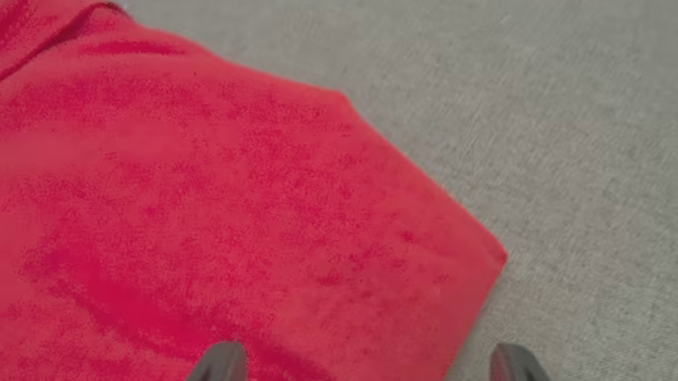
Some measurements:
Operator: how about point x=19, y=322, is it farther than 30 cm from the camera
Robot: nope
Operator: How far back from the lens is point x=78, y=165, in cm? Round it. Digits only.
Robot: 16
Operator: Are the camera and point x=125, y=116 separated by more than 40 cm?
Robot: nope
Operator: Of point x=35, y=112 and point x=390, y=104, which is a longer way from the camera?
Robot: point x=390, y=104
